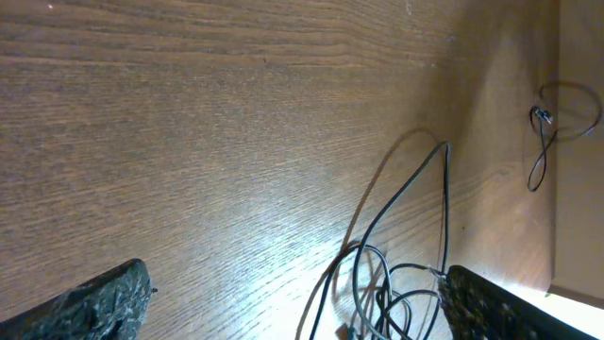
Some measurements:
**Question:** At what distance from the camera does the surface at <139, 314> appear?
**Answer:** 89 mm.

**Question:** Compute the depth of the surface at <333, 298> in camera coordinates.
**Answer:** 238 mm.

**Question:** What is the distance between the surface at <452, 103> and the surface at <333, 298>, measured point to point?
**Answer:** 266 mm.

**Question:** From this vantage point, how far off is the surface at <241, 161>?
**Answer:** 180 mm.

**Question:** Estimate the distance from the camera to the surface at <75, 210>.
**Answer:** 129 mm.

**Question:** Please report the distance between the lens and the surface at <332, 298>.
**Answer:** 238 mm.

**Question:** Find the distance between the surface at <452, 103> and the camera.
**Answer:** 361 mm.

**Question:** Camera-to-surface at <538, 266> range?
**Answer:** 692 mm.

